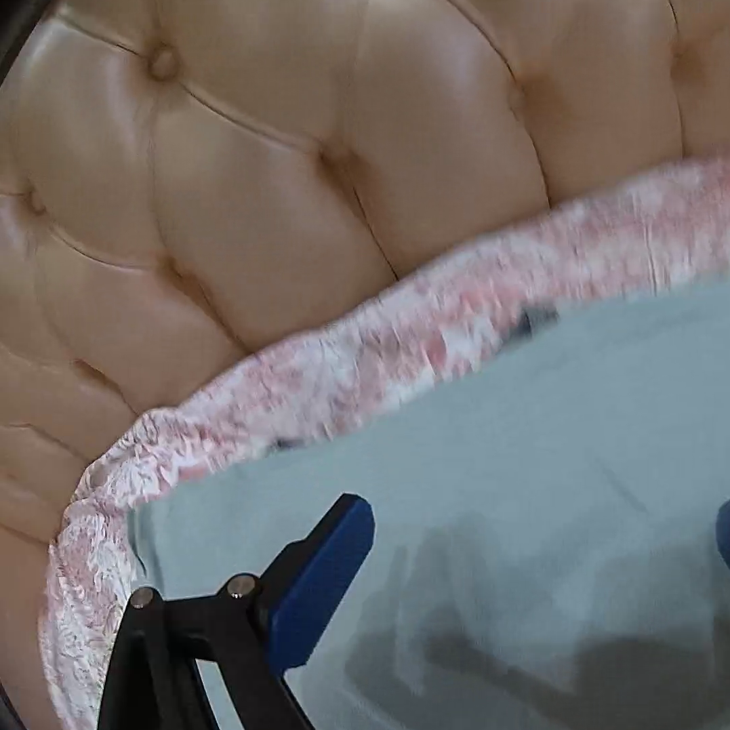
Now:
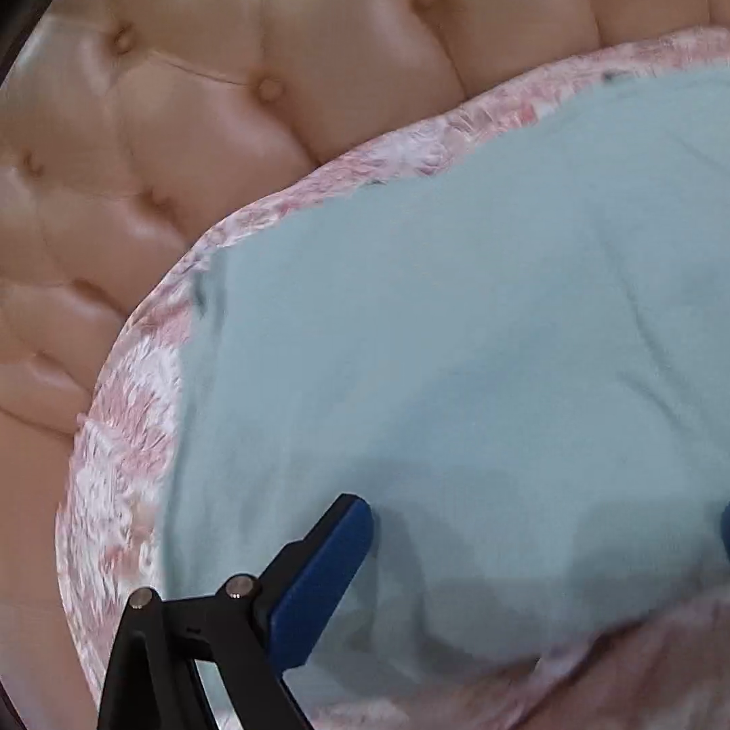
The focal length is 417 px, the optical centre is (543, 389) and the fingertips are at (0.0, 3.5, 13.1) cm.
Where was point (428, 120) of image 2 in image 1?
[345, 322]
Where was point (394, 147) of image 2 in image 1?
[312, 353]
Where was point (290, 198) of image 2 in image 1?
[208, 422]
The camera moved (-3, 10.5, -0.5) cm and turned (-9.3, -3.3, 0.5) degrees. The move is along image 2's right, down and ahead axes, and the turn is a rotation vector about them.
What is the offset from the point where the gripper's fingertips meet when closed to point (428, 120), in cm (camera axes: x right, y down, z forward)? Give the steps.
In image 1: (345, 322)
Lens distortion: too large to triangulate
Depth ≈ 24.3 cm
Right of the camera ≈ -8.1 cm
Down from the camera ≈ -19.1 cm
Offset = (right, down, depth) − fingertips = (-8.1, -19.1, 24.3) − (0.0, 3.5, 13.1) = (-8.1, -22.6, 11.2) cm
Between the fingers? no
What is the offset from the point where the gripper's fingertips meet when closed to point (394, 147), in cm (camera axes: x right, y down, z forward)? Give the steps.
In image 1: (312, 353)
Lens distortion: too large to triangulate
Depth ≈ 23.4 cm
Right of the camera ≈ -10.0 cm
Down from the camera ≈ -16.3 cm
Offset = (right, down, depth) − fingertips = (-10.0, -16.3, 23.4) − (0.0, 3.5, 13.1) = (-10.0, -19.8, 10.3) cm
Between the fingers? no
